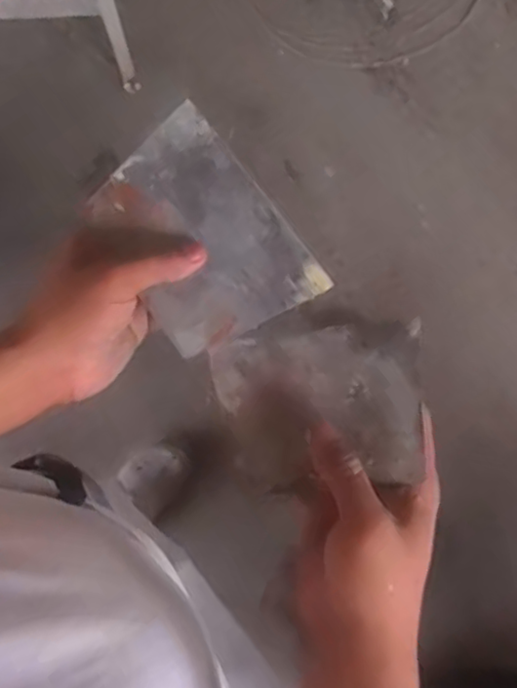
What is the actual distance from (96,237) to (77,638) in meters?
0.214

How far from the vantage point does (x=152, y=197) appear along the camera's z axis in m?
0.407

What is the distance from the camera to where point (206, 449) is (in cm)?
148.2

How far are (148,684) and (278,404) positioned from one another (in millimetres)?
154

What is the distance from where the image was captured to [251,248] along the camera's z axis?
411 millimetres

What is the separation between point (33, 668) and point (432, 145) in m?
1.584

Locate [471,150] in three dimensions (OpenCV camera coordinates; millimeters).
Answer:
(524, -490, 1669)

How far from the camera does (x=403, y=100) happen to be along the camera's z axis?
5.521ft

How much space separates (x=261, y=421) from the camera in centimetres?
40.9

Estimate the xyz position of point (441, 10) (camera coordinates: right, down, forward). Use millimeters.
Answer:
(499, -920, 1774)

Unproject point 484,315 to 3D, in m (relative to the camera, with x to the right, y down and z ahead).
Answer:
(0.499, -0.078, 1.568)

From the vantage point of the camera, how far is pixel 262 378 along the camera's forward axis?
0.409 meters

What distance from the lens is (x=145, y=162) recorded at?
0.407m

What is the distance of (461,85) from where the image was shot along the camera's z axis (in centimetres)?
172.7

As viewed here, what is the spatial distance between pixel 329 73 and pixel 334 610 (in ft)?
5.143

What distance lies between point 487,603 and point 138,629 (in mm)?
1191

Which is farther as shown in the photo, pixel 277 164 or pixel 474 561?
pixel 277 164

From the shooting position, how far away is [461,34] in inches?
69.69

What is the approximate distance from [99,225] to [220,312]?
0.303 ft
